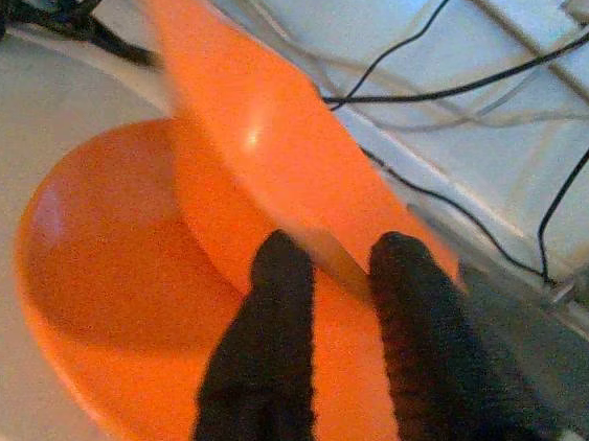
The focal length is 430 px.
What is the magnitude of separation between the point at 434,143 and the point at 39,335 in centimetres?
48.3

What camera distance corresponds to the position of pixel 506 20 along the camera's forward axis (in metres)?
0.428

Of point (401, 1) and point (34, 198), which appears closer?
point (34, 198)

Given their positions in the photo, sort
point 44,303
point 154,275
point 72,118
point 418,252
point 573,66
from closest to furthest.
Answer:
point 418,252 → point 44,303 → point 154,275 → point 72,118 → point 573,66

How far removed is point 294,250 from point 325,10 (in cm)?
43.8

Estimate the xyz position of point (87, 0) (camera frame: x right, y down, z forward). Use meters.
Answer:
(-0.145, -0.155, 0.302)

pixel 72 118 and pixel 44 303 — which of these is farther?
pixel 72 118

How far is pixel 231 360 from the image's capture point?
63 millimetres

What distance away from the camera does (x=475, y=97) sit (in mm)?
474

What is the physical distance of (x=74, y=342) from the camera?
13.3 centimetres

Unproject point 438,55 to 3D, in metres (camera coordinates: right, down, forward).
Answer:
(0.159, -0.181, 0.460)

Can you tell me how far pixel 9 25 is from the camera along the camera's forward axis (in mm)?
270

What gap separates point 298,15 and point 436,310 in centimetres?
46.6

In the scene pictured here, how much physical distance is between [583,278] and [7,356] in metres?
0.580

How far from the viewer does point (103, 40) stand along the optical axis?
322 millimetres

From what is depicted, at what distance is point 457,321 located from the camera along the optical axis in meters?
0.066

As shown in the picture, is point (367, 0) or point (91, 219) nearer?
point (91, 219)

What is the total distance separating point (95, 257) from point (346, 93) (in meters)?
0.385

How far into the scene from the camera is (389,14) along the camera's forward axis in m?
0.450

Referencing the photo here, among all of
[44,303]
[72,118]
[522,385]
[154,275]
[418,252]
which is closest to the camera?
[522,385]

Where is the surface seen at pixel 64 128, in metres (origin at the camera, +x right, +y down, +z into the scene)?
(-0.121, -0.049, 0.227)

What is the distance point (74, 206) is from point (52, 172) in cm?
1.6

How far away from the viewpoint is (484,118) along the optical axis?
486 mm
